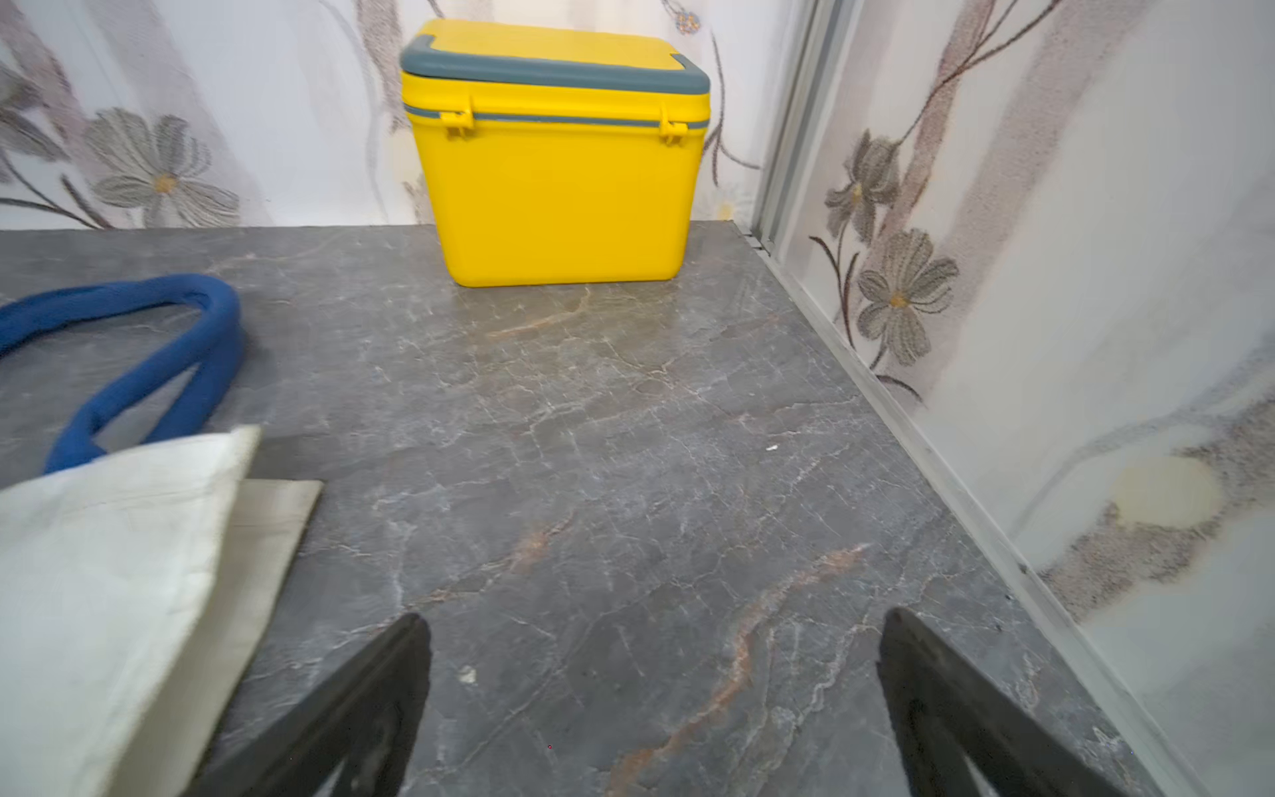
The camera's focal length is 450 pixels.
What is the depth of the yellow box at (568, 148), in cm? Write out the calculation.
Physical size ≈ 20.4 cm
Opposite edges: (420, 154), (702, 144)
Apparent size = √((702 − 420)² + (154 − 144)²) = 282 px
Distance = focal length × physical size / apparent size = 450 × 20.4 / 282 = 32.6 cm
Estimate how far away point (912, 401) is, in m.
0.36
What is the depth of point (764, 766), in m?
0.19
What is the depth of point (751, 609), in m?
0.23
